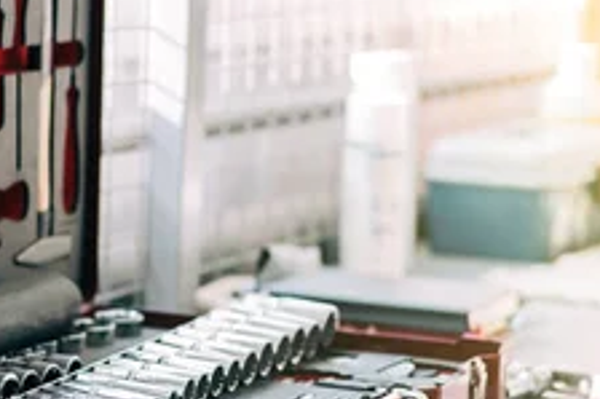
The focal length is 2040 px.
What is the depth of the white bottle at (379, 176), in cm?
243.8
